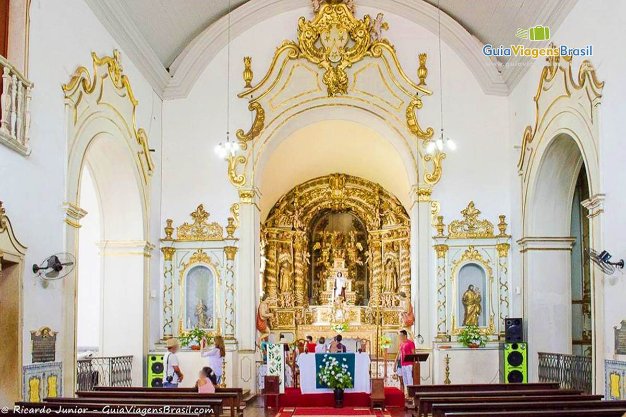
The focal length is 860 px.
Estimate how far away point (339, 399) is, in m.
16.156
